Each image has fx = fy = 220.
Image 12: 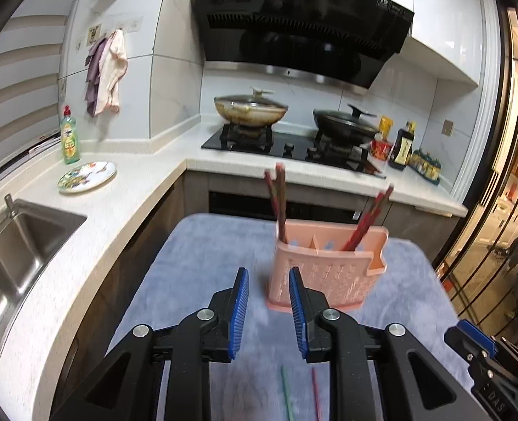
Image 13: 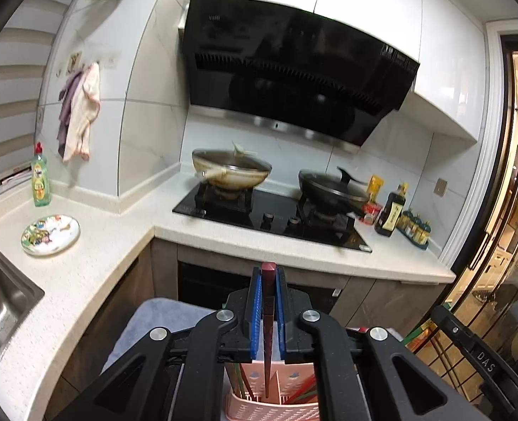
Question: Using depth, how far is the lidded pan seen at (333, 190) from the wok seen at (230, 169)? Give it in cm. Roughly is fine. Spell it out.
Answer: thirty-eight centimetres

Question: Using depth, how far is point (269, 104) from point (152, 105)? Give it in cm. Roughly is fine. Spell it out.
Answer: fifty-two centimetres

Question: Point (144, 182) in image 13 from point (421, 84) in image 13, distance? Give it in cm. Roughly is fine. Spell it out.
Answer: one hundred seventeen centimetres

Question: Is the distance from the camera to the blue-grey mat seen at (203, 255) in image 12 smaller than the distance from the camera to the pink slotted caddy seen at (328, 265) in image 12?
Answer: no

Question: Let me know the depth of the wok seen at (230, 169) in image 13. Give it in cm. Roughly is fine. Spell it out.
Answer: seventy-two centimetres

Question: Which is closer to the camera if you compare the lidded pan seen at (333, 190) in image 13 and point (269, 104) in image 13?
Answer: the lidded pan seen at (333, 190) in image 13

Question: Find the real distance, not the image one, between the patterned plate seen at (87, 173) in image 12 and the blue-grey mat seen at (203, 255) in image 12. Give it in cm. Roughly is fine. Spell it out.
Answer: forty-eight centimetres

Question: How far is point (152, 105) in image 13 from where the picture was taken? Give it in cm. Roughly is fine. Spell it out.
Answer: sixty-four centimetres

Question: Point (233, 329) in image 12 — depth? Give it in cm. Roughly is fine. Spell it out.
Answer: seven centimetres

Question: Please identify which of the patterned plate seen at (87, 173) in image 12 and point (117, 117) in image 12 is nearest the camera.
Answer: the patterned plate seen at (87, 173) in image 12

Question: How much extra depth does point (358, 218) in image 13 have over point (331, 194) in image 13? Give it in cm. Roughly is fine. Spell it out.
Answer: thirty centimetres

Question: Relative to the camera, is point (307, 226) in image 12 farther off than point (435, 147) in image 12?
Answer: no

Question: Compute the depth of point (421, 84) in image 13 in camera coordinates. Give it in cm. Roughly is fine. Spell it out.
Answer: fifty-seven centimetres

